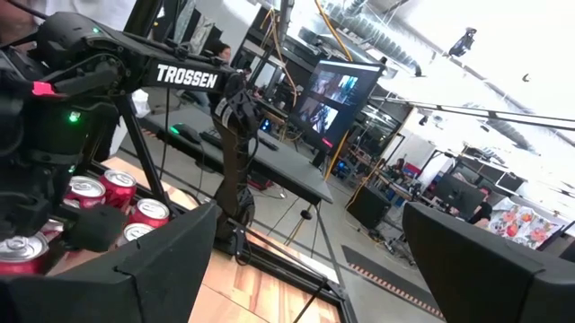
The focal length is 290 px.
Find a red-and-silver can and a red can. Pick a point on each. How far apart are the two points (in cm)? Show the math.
Red-and-silver can: at (150, 212), depth ≈ 48.6 cm
Red can: at (119, 182), depth ≈ 51.6 cm
Difference in the image plane ≈ 8.5 cm
Depth difference = 51.6 - 48.6 = 3.0 cm
Distance = sqrt(difference in the image plane^2 + depth difference^2) = sqrt(8.5^2 + 3.0^2) = 9.0 cm
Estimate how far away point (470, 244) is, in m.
0.072
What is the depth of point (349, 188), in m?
5.394
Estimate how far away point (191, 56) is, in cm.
38.8
